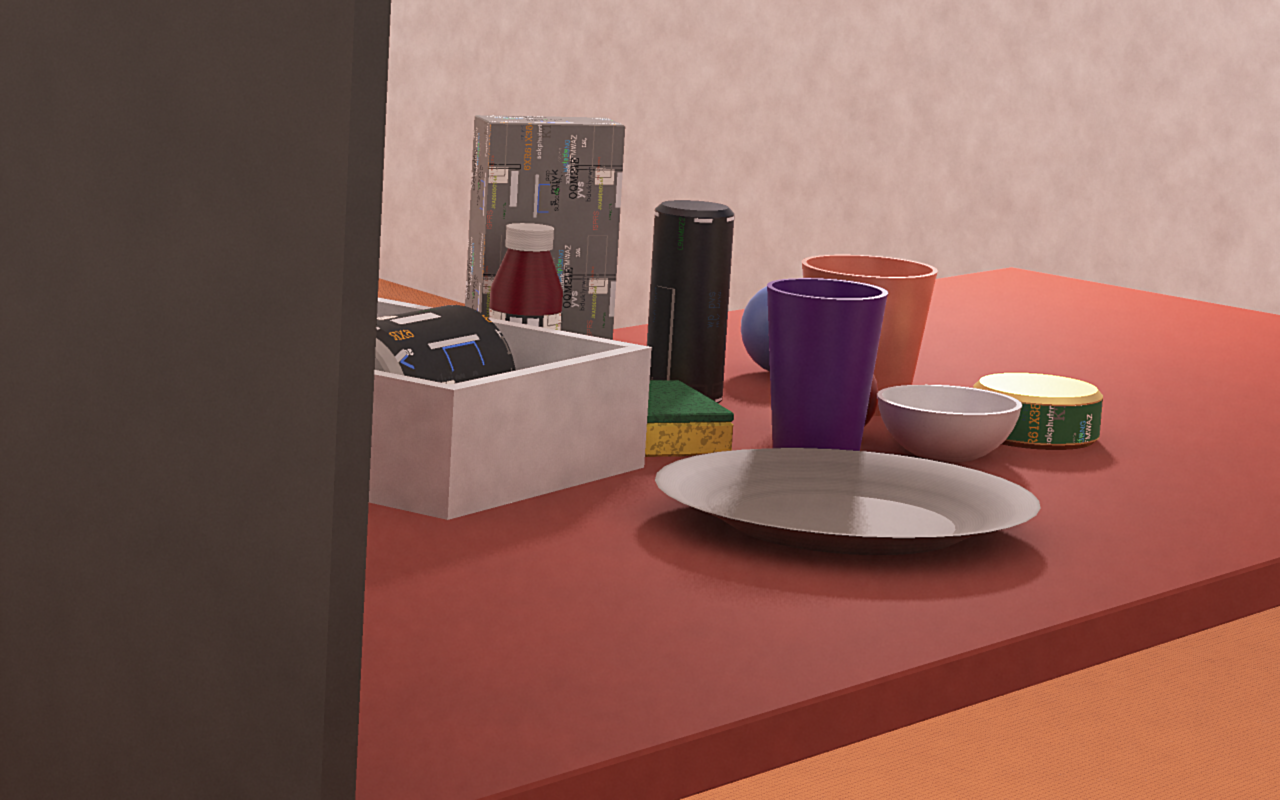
(1) How far does the camera sit from the bowl at [947, 420], in centimetres?
Solution: 217
(2) So how far away from us is the spot at [424, 501] in this picture, in centimetres?
Solution: 197
(3) Which is closer to where the photo was taken from, the spot at [372, 511] or the can at [690, 294]?
Solution: spot at [372, 511]
(4) The spot at [617, 72] vs the cup at [822, 360], which is nearer the lens?
Solution: cup at [822, 360]
(5) How far back from the lens is the spot at [902, 469], in centimetres?
Solution: 209
(6) what depth is the spot at [663, 257] at
Use centimetres.
Solution: 229
